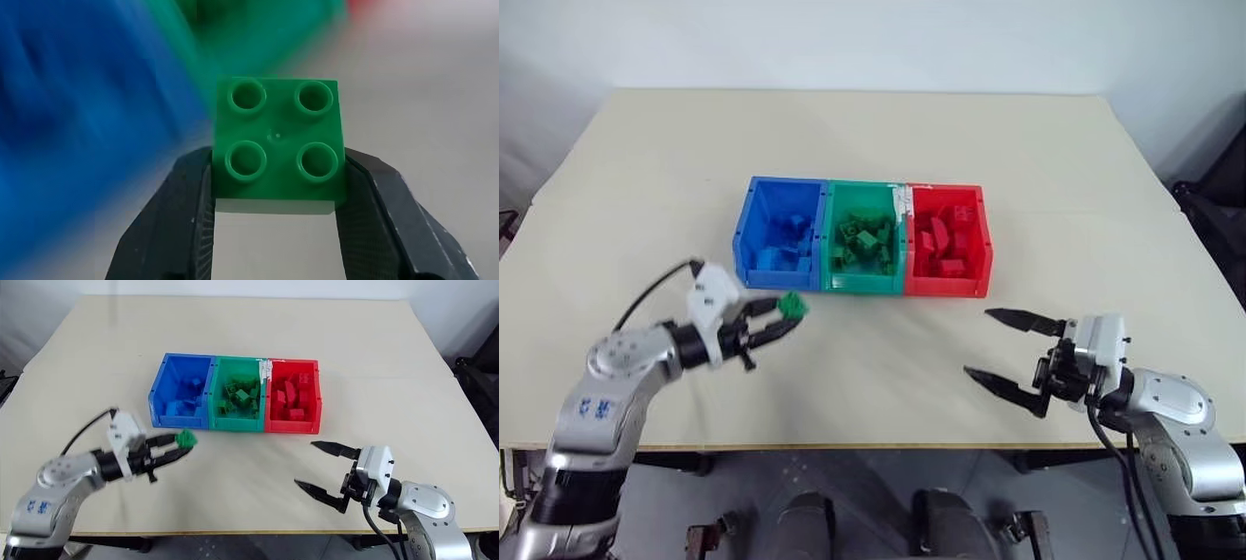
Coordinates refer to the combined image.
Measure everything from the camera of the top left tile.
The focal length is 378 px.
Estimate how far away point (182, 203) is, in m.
0.072
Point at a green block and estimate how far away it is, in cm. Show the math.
Pixel: (277, 145)
Opposite edges: (213, 145), (343, 145)
Apparent size = 343 - 213 = 130 px
Real size: about 3.2 cm
Depth = focal length * real size / apparent size = 378 * 3.2 / 130 = 9.3 cm
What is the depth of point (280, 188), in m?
0.088
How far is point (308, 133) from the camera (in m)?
0.095
